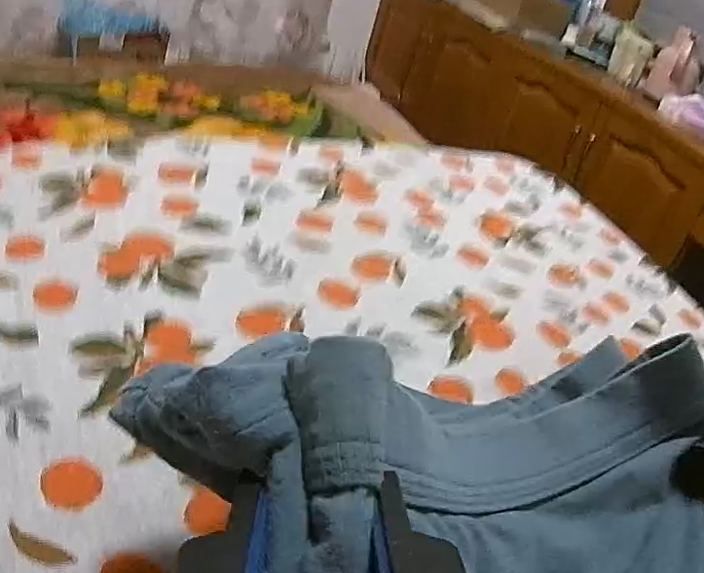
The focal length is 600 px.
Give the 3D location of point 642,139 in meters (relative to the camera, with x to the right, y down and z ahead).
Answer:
(0.700, -0.364, 1.305)

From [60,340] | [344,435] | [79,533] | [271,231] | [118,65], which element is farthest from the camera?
[118,65]

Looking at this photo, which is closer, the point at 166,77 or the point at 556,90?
the point at 166,77

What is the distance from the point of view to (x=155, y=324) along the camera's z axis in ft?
0.781

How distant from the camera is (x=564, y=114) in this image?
1.498 m

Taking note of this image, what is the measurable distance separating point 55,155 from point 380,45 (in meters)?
2.035

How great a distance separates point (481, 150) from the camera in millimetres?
1780

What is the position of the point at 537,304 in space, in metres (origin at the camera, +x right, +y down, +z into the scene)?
(0.106, 0.009, 0.333)

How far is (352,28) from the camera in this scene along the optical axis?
2144 mm

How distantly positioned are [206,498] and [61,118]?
0.990m

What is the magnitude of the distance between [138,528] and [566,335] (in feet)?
0.793

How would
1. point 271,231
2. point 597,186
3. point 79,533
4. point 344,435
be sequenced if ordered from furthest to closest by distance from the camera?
point 597,186, point 271,231, point 79,533, point 344,435

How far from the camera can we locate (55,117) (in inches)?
37.86

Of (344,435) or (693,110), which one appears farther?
(693,110)

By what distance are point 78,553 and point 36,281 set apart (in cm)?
13.4

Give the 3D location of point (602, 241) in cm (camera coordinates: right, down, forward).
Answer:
(19.5, -3.8, 44.0)

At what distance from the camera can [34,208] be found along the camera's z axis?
282mm

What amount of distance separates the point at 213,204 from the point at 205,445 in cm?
22.8

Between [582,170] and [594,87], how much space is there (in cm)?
22.2

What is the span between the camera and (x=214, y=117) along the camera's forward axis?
1125 mm

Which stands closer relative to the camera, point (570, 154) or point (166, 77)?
point (166, 77)

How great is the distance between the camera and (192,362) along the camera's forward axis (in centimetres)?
22.7

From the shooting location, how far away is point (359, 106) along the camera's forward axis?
141.4 centimetres
